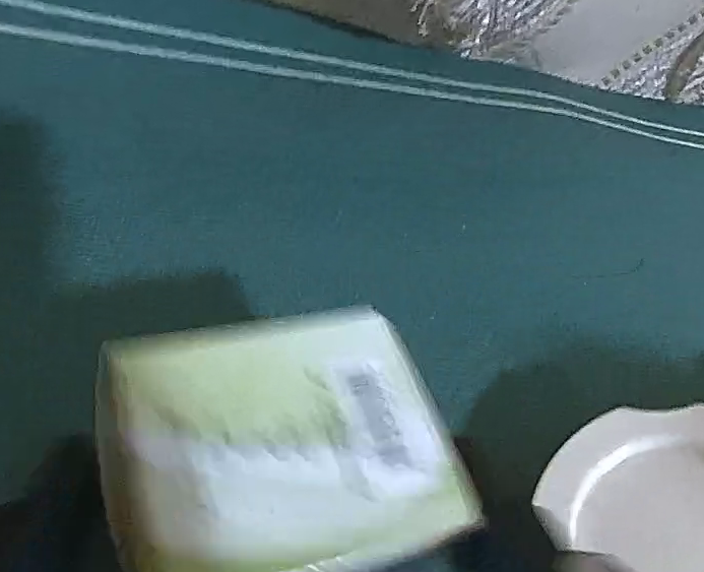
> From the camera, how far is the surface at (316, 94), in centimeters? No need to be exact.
~24 centimetres
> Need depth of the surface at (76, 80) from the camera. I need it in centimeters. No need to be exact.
~21 centimetres
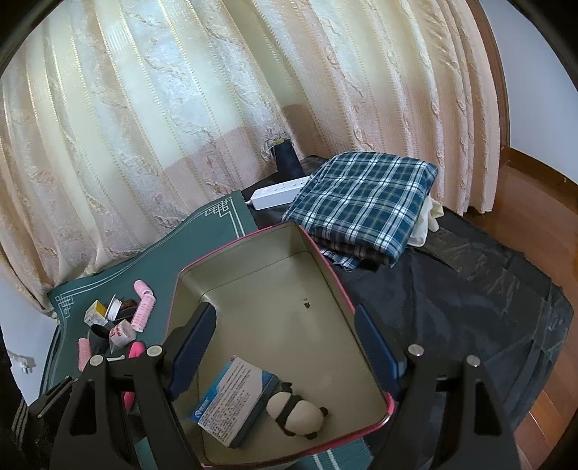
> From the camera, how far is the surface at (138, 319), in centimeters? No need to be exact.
~30 centimetres
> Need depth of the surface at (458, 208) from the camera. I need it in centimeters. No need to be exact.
~87 centimetres
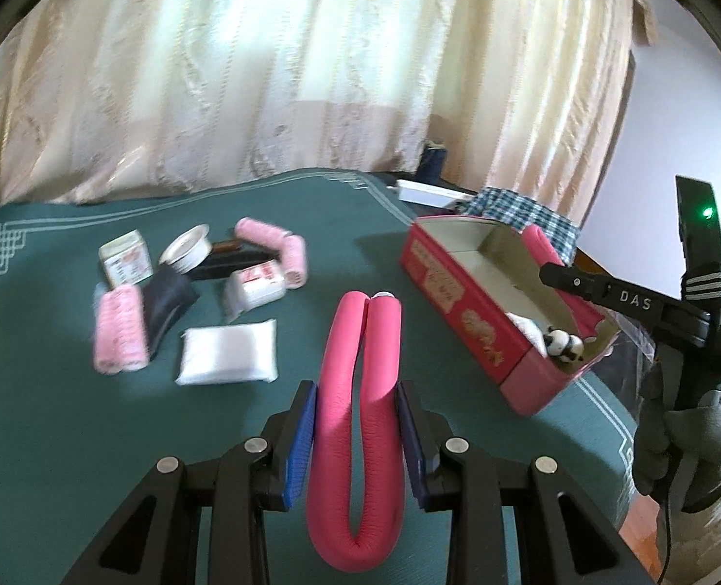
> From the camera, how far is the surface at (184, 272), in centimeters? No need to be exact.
~29 centimetres
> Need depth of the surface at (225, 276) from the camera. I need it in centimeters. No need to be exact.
~30 centimetres
